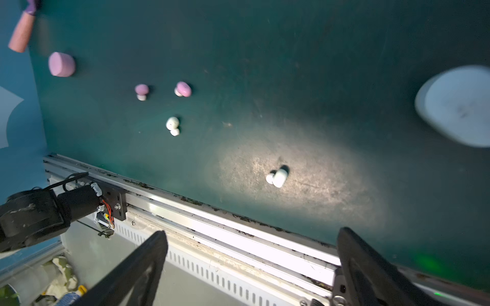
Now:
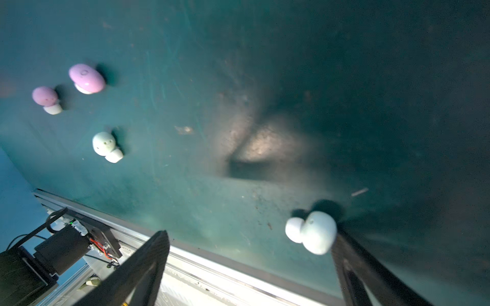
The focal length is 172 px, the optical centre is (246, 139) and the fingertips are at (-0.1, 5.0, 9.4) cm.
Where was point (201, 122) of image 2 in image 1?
[237, 122]
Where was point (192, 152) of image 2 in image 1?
[226, 137]
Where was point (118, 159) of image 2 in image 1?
[176, 134]
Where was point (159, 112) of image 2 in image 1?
[216, 113]
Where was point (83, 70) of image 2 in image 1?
[185, 85]
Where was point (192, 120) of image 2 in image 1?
[233, 121]
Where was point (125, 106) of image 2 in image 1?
[196, 107]
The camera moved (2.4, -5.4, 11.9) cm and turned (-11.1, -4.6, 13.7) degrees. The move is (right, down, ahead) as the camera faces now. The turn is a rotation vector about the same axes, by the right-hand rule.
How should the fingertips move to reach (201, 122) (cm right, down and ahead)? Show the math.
Same point in image 1: (237, 122)
Lens distortion: small
Without the rotation = (237, 122) rotated by (11.1, 4.6, -13.7) degrees = (243, 89)
Parallax in x = 243 - 201 = 42 px
Pixels from centre = 243 - 246 = -3 px
Depth = (focal length * move right - pixels from centre * move ahead) / parallax = (172 * 2.4 - (-3) * 11.9) / 42 = (412.8 - (-35.7)) / 42 = 448.5 / 42 = 10.7 cm
Right of the camera = (x - centre x) * depth / focal length = (201 - 246) * 10.7 / 172 = -2.8 cm
Down from the camera = (y - centre y) * depth / focal length = (122 - 139) * 10.7 / 172 = -1.1 cm
Offset = (right, down, depth) - fingertips = (-2.8, -1.1, 10.7) - (-0.1, 5.0, 9.4) = (-2.7, -6.1, 1.3) cm
Would closing now pinch that exact spot? no
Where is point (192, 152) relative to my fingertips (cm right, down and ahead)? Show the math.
Same point in image 1: (226, 137)
Lens distortion: small
Without the rotation = (226, 137) rotated by (11.1, 4.6, -13.7) degrees = (236, 107)
Parallax in y = 107 - 152 = -45 px
Pixels from centre = 107 - 139 = -32 px
Depth = (focal length * move down - pixels from centre * move ahead) / parallax = (172 * (-5.4) - (-32) * 11.9) / (-45) = (-928.8 - (-380.8)) / (-45) = -548 / (-45) = 12.2 cm
Right of the camera = (x - centre x) * depth / focal length = (192 - 246) * 12.2 / 172 = -3.8 cm
Down from the camera = (y - centre y) * depth / focal length = (152 - 139) * 12.2 / 172 = 0.9 cm
Offset = (right, down, depth) - fingertips = (-3.8, 0.9, 12.2) - (-0.1, 5.0, 9.4) = (-3.7, -4.1, 2.8) cm
Would closing now pinch that exact spot? no
